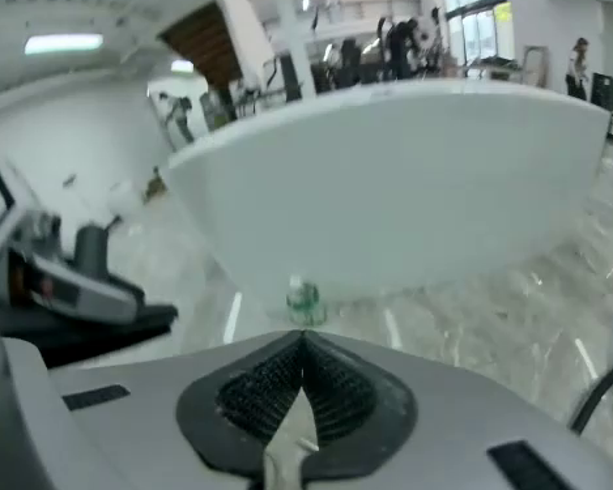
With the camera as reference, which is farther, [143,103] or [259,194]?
[143,103]

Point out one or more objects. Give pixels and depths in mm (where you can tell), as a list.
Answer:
- nozzle (76, 288)
- bottle (299, 299): 583 mm

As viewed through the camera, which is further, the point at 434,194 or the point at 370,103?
the point at 434,194

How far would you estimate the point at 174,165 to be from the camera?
1.286 ft

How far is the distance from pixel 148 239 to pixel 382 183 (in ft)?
7.427

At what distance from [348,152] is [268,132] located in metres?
0.161

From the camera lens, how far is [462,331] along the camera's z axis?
0.483 m

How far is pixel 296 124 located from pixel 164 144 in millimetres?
5553

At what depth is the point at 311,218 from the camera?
0.469 meters

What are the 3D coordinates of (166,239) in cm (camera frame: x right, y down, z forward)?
(-127.3, -3.5, 158.6)

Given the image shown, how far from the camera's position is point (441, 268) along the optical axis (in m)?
0.558

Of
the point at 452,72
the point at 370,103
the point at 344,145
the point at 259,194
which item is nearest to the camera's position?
the point at 370,103

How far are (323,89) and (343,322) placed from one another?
146.19 inches

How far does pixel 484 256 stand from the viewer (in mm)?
520

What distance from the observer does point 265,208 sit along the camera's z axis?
456 mm

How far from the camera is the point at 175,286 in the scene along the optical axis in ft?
3.393

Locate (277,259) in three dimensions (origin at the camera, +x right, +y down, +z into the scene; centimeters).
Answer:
(-8.1, 4.1, 55.8)

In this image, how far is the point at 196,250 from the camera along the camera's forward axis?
127.4 cm
